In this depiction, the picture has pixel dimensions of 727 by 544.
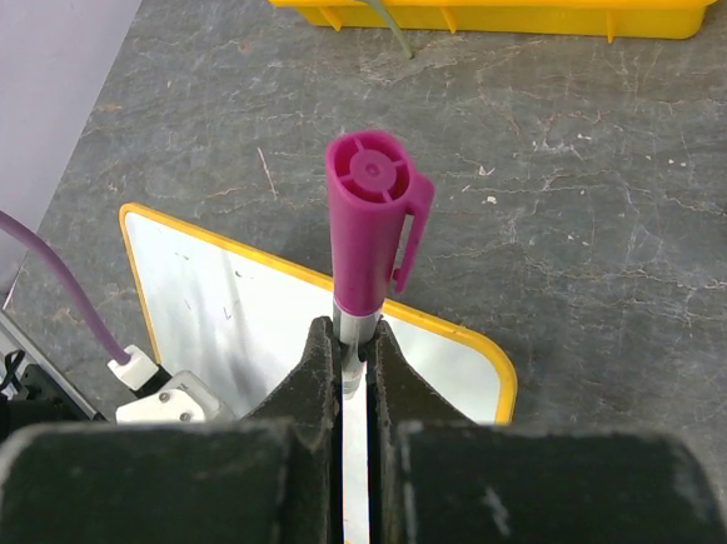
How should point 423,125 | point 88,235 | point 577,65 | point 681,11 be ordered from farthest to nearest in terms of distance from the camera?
point 88,235, point 423,125, point 577,65, point 681,11

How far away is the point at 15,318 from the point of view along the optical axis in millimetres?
665

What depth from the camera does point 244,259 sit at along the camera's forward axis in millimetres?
277

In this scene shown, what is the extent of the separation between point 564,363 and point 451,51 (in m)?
0.271

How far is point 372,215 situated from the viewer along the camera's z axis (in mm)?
64

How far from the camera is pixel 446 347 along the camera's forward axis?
8.25 inches

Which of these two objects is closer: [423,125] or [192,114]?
[423,125]

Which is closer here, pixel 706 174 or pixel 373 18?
pixel 706 174

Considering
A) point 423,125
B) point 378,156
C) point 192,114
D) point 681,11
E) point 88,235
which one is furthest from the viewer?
point 88,235

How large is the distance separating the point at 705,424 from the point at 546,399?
0.087 m

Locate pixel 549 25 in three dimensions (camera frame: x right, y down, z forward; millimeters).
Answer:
(138, -182, 359)

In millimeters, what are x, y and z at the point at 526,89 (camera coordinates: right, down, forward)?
(125, -140, 374)

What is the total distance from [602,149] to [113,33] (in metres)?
0.727

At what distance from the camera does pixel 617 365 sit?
30.4 centimetres

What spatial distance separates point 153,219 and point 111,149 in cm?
38.7

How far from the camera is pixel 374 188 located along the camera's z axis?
0.063m

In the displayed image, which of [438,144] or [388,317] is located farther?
[438,144]

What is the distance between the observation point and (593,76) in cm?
35.0

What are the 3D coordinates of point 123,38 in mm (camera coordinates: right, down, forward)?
(-366, -357, 738)

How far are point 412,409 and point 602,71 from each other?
351 mm

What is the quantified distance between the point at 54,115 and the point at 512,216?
0.695 metres

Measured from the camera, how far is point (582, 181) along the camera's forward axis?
339 millimetres

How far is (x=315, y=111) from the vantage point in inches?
18.70
